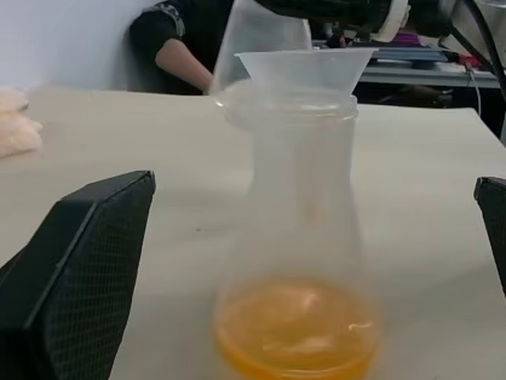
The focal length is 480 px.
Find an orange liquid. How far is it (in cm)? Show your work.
Pixel: (312, 352)
Edge pixels: (214, 329), (376, 338)
Size in pixels = sqrt((376 - 214)**2 + (338 - 329)**2) = 162 px
Real size ~ 8.2 cm
Depth = focal length * real size / size in pixels = 480 * 8.2 / 162 = 24.3 cm
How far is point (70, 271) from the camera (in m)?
0.064
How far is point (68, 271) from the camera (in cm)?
6.3
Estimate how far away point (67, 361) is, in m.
0.063
